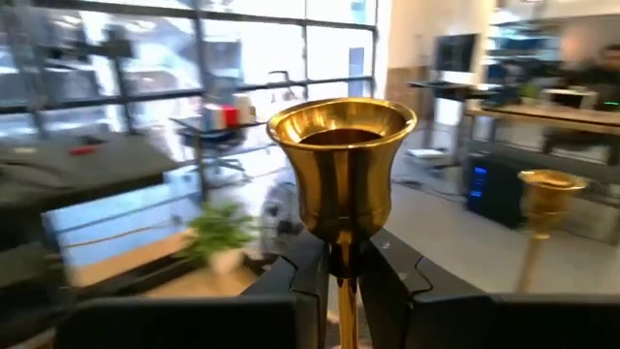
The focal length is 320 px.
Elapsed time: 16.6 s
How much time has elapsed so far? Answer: 16.6 seconds
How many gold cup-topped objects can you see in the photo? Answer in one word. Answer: Two
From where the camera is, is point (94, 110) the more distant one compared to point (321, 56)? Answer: no
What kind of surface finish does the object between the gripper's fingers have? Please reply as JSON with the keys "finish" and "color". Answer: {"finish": "smooth and shiny", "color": "gold"}
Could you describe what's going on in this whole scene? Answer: A shiny gold, cup-topped object is held between the black fingers of a gripper in the foreground. Behind it is a blurry, bright room with large gridded windows, desks, a potted plant and some equipment. A person appears to be at a desk on the far right.
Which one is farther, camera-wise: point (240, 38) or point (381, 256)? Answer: point (240, 38)
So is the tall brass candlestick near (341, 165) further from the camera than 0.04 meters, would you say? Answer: yes
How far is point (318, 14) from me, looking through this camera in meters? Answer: 4.43
